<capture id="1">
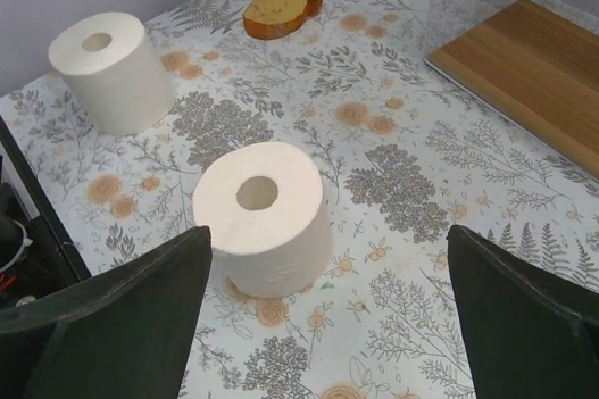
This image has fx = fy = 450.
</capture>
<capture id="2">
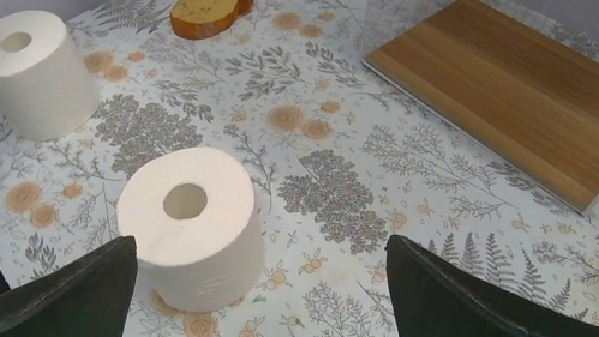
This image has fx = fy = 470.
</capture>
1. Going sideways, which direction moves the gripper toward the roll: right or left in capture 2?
Left
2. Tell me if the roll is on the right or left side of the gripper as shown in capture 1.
Left
